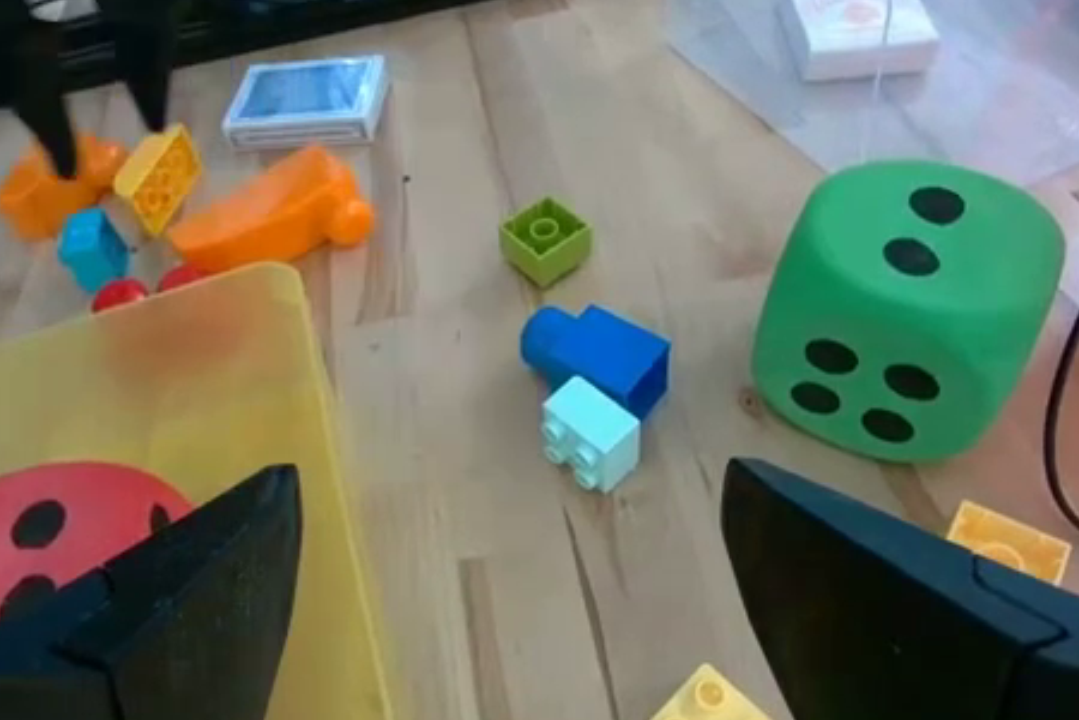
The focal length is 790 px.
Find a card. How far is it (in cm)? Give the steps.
Location: (308, 97)
Edge pixels: (229, 109), (385, 97)
Apparent size = √((385 - 229)² + (109 - 97)²) = 156 px
True size ≈ 9.8 cm
Distance from the camera = focal length · true size / apparent size = 790 · 9.8 / 156 = 49.6 cm
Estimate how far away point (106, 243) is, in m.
0.412
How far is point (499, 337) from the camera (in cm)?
36.1
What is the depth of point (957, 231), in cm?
25.3
